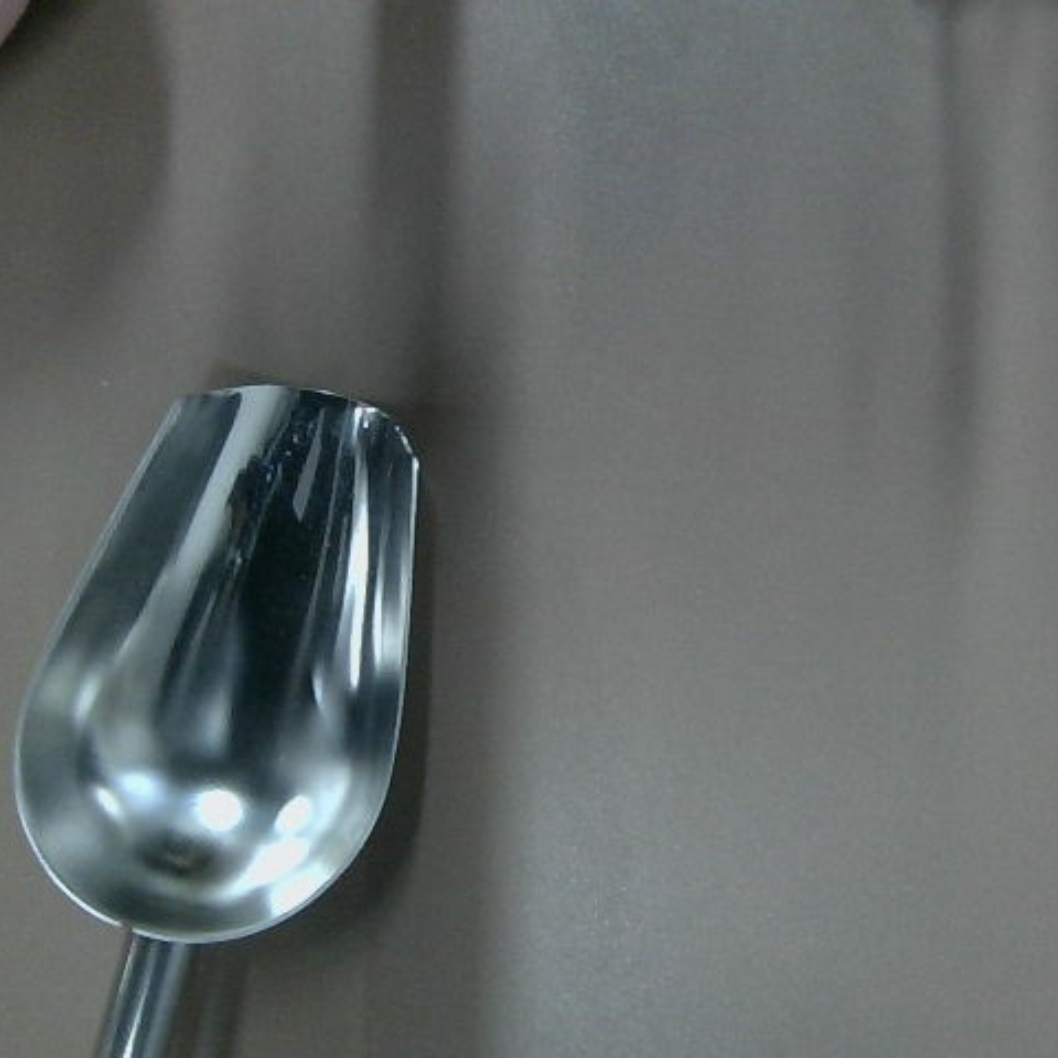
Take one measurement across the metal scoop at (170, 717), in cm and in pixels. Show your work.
Real span: about 9.4 cm
Edges: (27, 697), (394, 749)
Span in pixels = sqrt((394 - 27)^2 + (749 - 697)^2) = 371 px
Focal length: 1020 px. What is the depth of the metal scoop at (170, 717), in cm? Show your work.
Distance = focal length * real span / span in pixels = 1020 * 9.4 / 371 = 25.8 cm
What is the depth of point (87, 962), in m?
0.307
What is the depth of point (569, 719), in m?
0.300
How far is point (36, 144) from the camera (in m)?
0.298
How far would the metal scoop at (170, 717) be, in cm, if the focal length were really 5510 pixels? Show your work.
Distance = focal length * real span / span in pixels = 5510 * 9.4 / 371 = 139.6 cm
